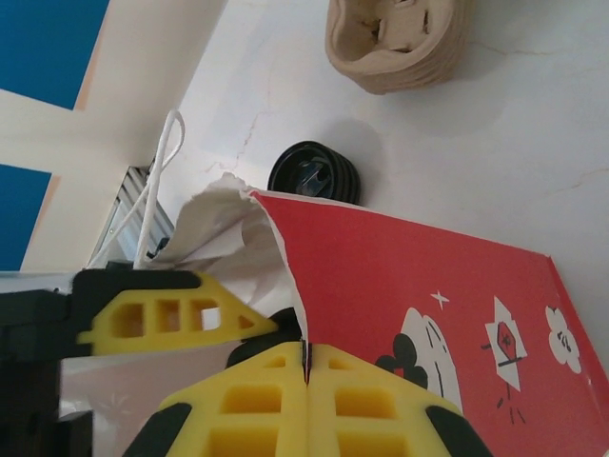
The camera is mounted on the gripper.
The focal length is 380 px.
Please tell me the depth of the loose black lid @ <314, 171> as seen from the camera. approximately 0.381 m
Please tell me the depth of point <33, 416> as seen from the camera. approximately 0.115 m
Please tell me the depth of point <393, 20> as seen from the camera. approximately 0.323 m
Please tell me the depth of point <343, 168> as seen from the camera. approximately 0.356 m
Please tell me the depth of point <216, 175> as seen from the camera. approximately 0.555 m
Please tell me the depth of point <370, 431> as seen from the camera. approximately 0.057 m
